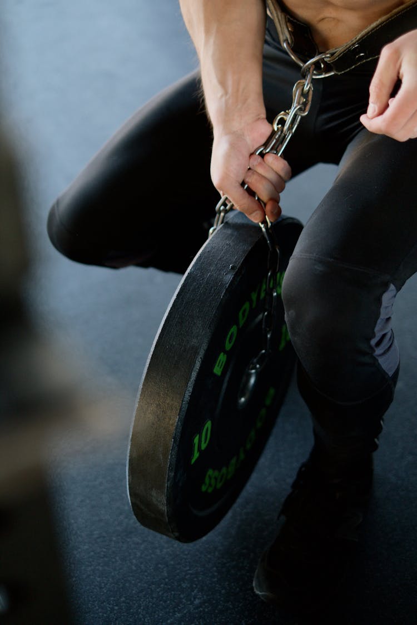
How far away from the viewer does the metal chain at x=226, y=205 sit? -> 56.2 inches
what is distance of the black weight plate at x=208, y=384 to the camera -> 52.2 inches
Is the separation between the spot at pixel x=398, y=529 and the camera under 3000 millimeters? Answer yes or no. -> Yes
